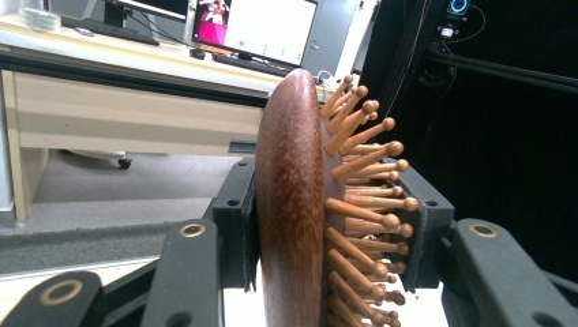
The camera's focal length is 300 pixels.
Q: Is it the surface at (299, 60) or the surface at (224, 63) that's closer to the camera?
A: The surface at (224, 63) sits closer.
Q: Which object lies further away from the lens, the surface at (411, 127) or the surface at (141, 47)?
A: The more distant is the surface at (411, 127).
Q: Given 0.77 m, is the surface at (158, 34) nearer the camera than that? (Y/N)
A: N.
Q: Say which is more distant from the camera: the surface at (18, 128) or the surface at (443, 67).
A: The surface at (443, 67).
Q: Could you work out the distance between the surface at (299, 60) and the surface at (141, 47)?
A: approx 0.85 m
